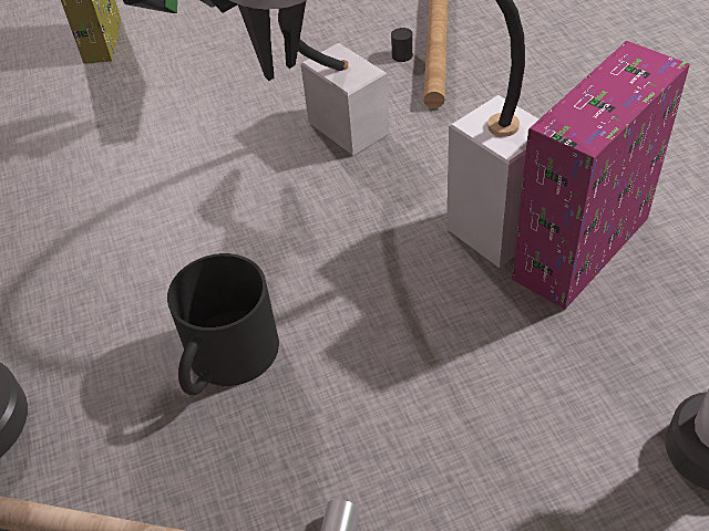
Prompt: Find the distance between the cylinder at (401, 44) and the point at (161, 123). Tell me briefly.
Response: I get 31.2 centimetres.

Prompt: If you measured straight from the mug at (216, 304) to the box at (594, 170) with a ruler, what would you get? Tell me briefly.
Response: About 36.5 centimetres.

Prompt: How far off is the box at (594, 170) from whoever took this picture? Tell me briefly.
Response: It's about 67.9 centimetres away.

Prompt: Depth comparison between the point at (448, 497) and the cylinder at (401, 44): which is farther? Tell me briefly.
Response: Looks like the cylinder at (401, 44).

